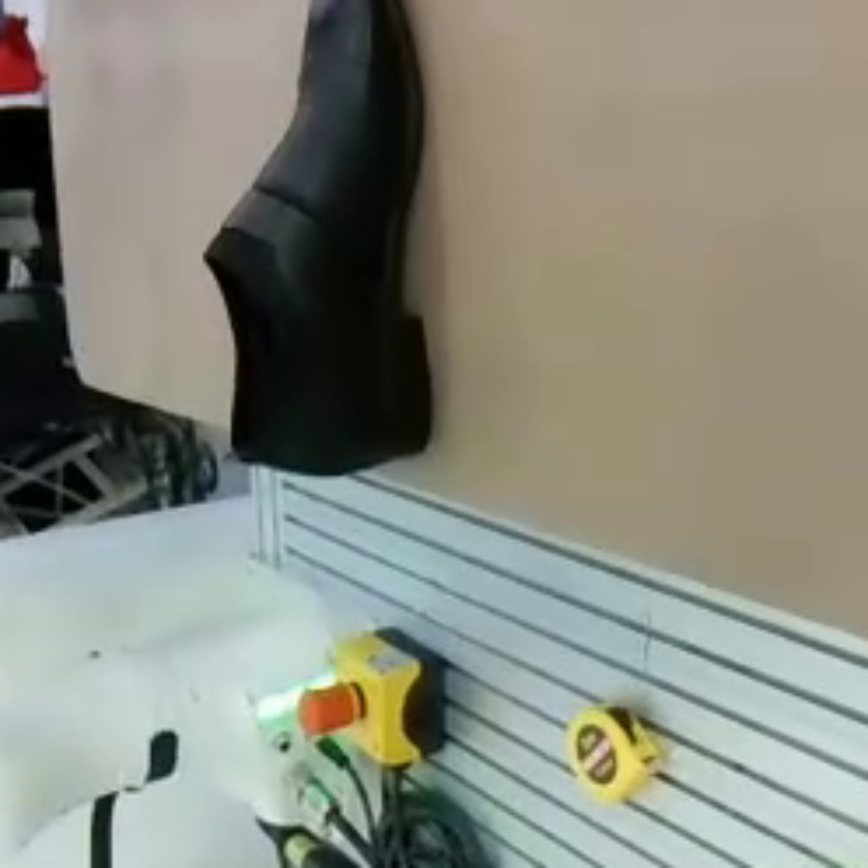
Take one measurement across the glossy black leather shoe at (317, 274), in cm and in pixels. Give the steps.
Actual size: about 23.3 cm
Endpoints: (311, 16), (322, 474)
Apparent size = sqrt((322 - 311)^2 + (474 - 16)^2) = 458 px
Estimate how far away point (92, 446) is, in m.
3.665
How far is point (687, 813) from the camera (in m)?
0.753
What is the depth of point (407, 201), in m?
0.619
